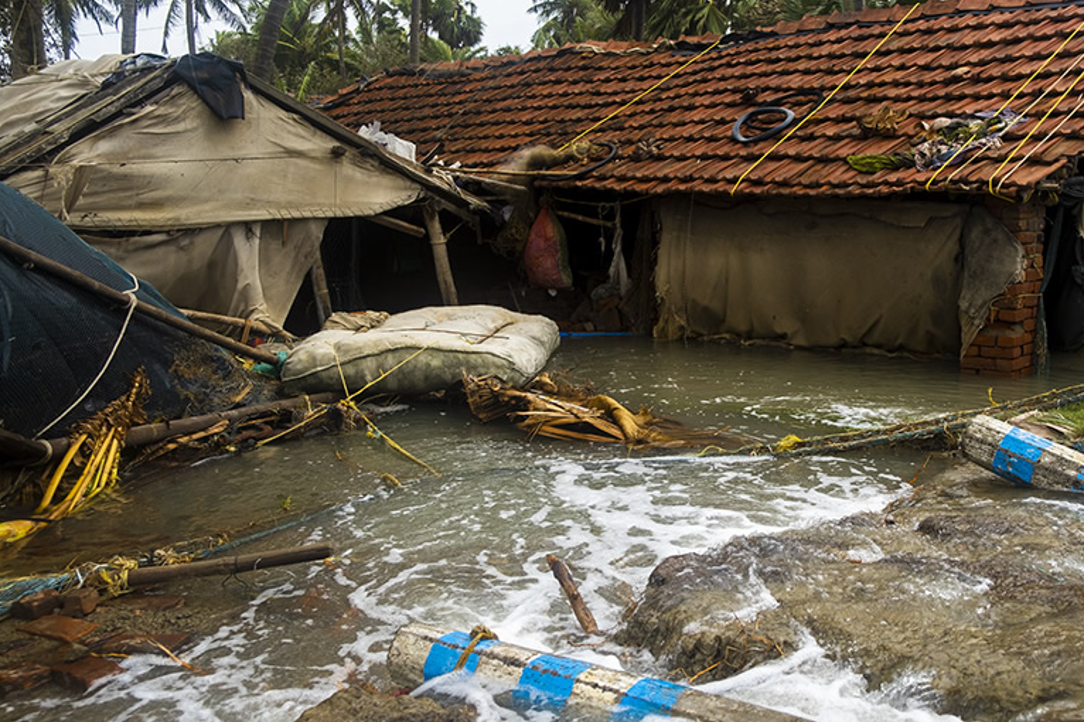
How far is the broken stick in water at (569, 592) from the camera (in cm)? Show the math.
Endpoints: (552, 553), (593, 633)
Actual span ≈ 36.6 cm
Span in pixels = sqrt((593 - 552)^2 + (633 - 553)^2) = 90 px
Focal length ≈ 990 px
Depth = focal length * actual span / span in pixels = 990 * 36.6 / 90 = 402.6 cm
